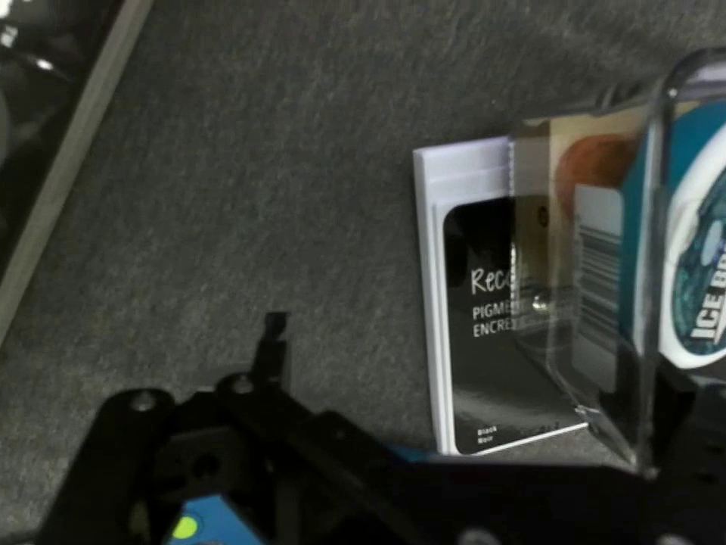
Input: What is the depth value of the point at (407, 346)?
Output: 8.6 inches.
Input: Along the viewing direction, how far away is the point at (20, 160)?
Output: 4.6 inches.
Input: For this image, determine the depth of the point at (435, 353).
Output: 8.4 inches.
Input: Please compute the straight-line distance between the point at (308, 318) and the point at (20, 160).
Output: 4.3 inches.
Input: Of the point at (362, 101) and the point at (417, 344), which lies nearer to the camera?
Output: The point at (362, 101).
